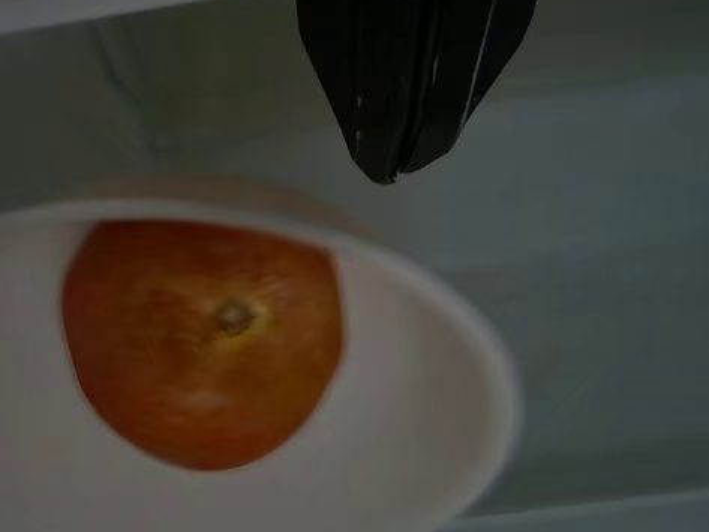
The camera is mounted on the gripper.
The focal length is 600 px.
dist the point at column 192, row 367 to the fruit at column 201, row 336 ... 9 mm
closest to lens, the fruit at column 201, row 336 or the point at column 450, row 144 ... the point at column 450, row 144
the point at column 361, row 59 camera depth ... 72 mm
shallower of the point at column 110, row 301 and the point at column 487, row 8 ... the point at column 487, row 8
depth of the point at column 442, row 107 ... 79 mm
the point at column 192, row 367 camera distance ... 138 mm
the point at column 381, row 155 z distance from camera ... 87 mm
